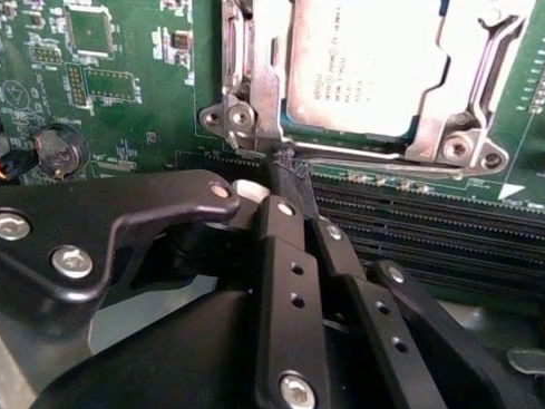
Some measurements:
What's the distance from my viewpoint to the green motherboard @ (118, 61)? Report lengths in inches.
6.1 in.

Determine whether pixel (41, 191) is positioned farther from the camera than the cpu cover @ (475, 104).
No.

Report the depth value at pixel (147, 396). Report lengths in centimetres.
6.1 cm.

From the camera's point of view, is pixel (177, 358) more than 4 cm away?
Yes.

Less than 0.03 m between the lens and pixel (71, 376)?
No.

